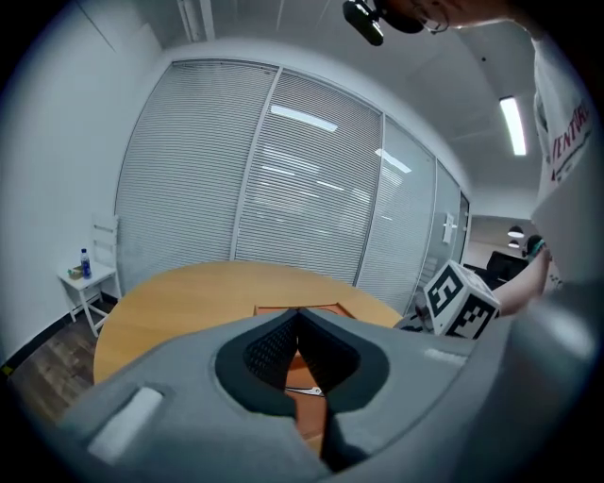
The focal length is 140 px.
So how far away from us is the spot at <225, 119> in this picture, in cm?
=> About 80.0 centimetres from the camera.
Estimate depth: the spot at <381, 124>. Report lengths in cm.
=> Close to 112.9 centimetres.
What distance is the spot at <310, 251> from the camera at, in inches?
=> It's roughly 44.1 inches from the lens.
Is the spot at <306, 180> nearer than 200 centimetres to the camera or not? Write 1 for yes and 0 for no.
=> 1
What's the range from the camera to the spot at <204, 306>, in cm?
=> The spot at <204, 306> sits about 35.5 centimetres away.
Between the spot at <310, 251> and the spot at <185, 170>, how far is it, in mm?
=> Close to 1117 millimetres.
